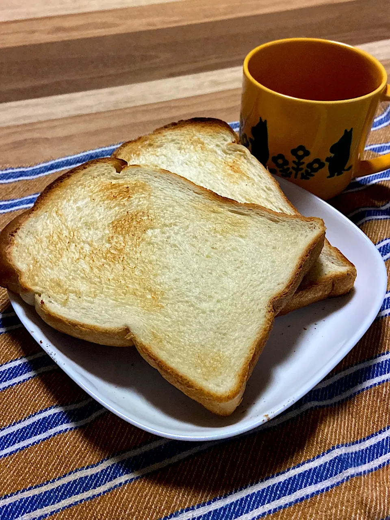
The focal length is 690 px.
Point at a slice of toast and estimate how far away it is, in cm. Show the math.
Location: (235, 182)
Edge pixels: (165, 126), (350, 289)
Size in the image = sqrt((350 - 165)^2 + (289 - 126)^2) = 247 px
Physical size: about 12.0 cm
Depth = focal length * physical size / size in the image = 690 * 12.0 / 247 = 33.5 cm
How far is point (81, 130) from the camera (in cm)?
40.5
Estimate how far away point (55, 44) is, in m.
0.46
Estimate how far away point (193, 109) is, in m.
0.42
